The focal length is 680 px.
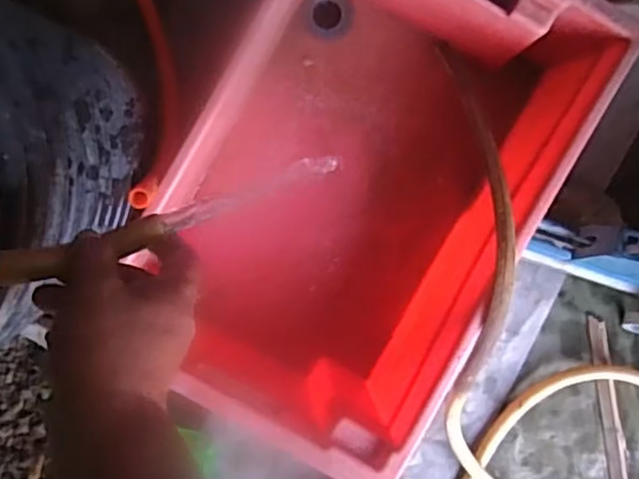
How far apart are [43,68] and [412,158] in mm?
540

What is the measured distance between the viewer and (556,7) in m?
0.725

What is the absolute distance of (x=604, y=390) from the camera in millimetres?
966

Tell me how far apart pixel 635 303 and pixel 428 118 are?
383 millimetres

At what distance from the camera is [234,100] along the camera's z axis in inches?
34.91

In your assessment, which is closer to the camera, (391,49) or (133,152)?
(133,152)

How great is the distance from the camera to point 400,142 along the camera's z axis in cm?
90.5

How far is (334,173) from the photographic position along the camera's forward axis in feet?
3.018

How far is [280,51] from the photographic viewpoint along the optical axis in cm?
89.6

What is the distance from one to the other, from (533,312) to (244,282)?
39.6 centimetres

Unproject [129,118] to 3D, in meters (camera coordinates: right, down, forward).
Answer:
(-0.196, -0.125, 0.679)

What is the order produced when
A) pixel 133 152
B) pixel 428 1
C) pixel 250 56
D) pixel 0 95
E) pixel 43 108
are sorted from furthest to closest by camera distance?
pixel 250 56 > pixel 428 1 > pixel 133 152 > pixel 43 108 > pixel 0 95

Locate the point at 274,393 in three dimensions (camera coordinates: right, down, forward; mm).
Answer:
(-63, 206, 930)

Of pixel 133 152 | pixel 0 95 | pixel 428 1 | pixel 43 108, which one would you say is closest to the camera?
pixel 0 95

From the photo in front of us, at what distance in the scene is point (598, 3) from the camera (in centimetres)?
73.8

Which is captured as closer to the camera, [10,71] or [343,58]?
[10,71]

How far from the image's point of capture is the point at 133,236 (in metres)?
0.403

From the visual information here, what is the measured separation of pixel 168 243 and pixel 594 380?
29.44 inches

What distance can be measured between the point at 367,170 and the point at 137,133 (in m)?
0.337

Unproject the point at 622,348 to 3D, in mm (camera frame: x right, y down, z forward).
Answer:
(409, 145, 965)

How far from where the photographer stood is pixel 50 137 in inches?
17.55

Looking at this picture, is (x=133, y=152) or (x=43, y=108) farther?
(x=133, y=152)

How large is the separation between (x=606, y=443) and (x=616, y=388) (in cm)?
7.8
